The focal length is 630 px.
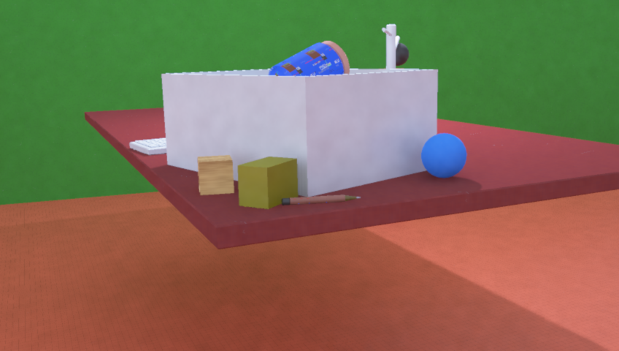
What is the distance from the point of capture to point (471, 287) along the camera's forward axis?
216.6 cm

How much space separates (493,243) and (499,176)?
172.9 centimetres

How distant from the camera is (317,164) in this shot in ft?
2.953

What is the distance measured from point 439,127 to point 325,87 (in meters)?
0.835

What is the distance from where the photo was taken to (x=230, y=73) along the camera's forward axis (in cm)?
124.7

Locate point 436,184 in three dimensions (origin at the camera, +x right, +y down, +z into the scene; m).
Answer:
(0.194, 0.014, 0.959)

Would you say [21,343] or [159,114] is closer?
[21,343]

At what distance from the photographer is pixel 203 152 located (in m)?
1.087

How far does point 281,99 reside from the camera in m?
0.908

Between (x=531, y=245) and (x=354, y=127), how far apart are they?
1919 mm

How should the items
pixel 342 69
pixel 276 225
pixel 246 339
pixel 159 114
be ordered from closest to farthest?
pixel 276 225
pixel 342 69
pixel 246 339
pixel 159 114

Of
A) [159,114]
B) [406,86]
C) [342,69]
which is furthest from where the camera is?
[159,114]

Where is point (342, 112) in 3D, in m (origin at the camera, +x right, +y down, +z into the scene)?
(0.049, -0.092, 0.920)

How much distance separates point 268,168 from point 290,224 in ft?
0.271

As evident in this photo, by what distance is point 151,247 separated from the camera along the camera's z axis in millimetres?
2701

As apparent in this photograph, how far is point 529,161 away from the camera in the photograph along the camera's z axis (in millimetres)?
1140

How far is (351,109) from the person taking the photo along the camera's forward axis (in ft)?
3.056

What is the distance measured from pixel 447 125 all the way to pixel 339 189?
0.851 m

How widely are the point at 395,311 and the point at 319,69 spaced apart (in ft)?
3.764

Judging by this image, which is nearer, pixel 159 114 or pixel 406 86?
pixel 406 86

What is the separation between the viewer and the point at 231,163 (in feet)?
3.030

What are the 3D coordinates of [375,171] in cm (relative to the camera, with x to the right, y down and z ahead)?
(10.4, -0.6, 98.6)

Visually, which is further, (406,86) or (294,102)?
(406,86)
